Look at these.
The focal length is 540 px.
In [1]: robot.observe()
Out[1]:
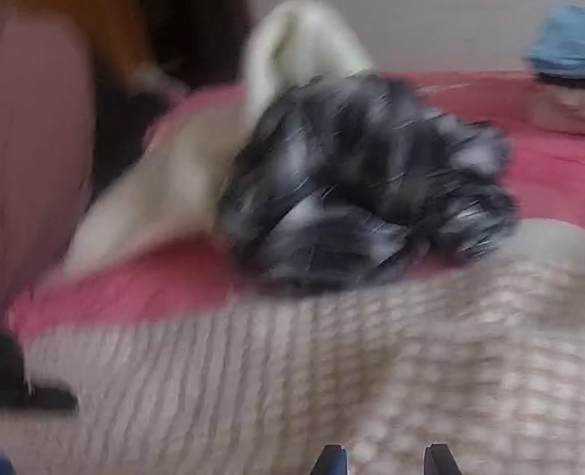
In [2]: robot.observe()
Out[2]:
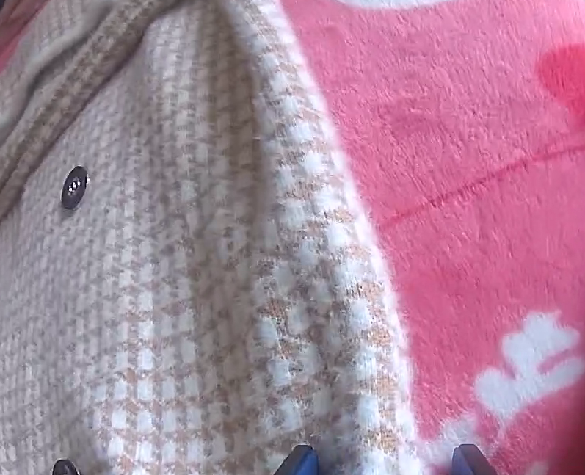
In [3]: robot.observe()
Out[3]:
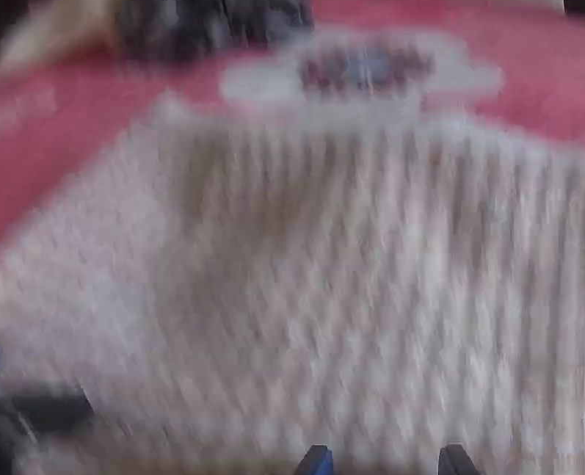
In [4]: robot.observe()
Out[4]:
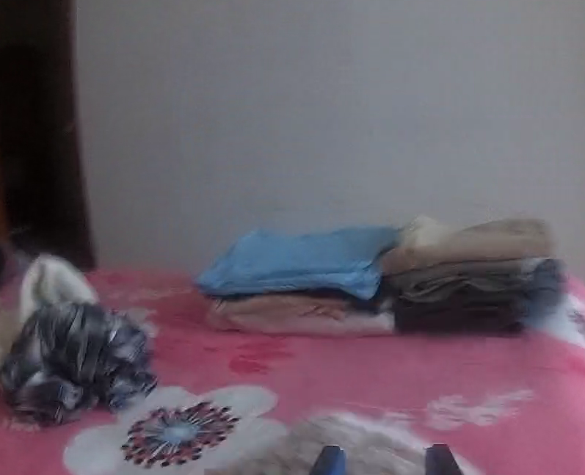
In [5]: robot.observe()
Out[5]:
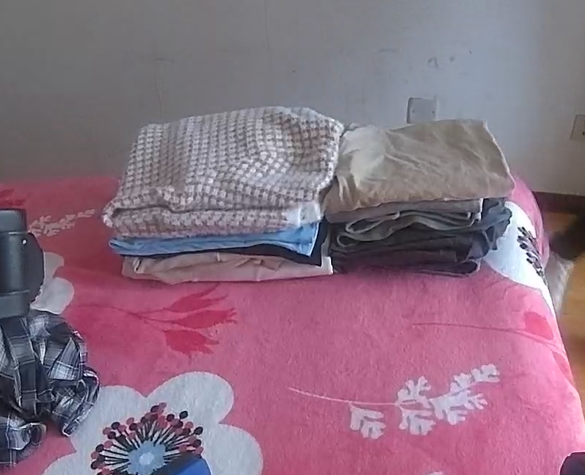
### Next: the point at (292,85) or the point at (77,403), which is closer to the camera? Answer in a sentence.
Of the point at (292,85) and the point at (77,403), the one in front from the camera's view is the point at (77,403).

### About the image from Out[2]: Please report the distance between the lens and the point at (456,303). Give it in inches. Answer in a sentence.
The point at (456,303) lies at roughly 6.7 inches from the camera.

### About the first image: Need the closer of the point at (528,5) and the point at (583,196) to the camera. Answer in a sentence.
From the camera's viewpoint, the closer of the point at (528,5) and the point at (583,196) is the point at (583,196).

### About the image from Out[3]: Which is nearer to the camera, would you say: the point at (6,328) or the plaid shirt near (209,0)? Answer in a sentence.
Of the point at (6,328) and the plaid shirt near (209,0), the lower depth value goes to the point at (6,328).

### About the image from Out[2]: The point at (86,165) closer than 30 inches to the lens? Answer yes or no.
Yes.

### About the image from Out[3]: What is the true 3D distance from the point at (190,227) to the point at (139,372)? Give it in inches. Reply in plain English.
Straight-line distance, the point at (190,227) to the point at (139,372): 3.6 inches.

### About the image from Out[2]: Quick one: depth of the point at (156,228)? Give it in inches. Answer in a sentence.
The depth of the point at (156,228) is 10.2 inches.

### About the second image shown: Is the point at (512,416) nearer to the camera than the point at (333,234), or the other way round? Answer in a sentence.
Looking at the point at (333,234) and the point at (512,416), the camera sits closer to the point at (512,416).

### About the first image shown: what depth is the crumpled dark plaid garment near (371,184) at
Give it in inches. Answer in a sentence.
The camera is separated from the crumpled dark plaid garment near (371,184) by 13.8 inches.

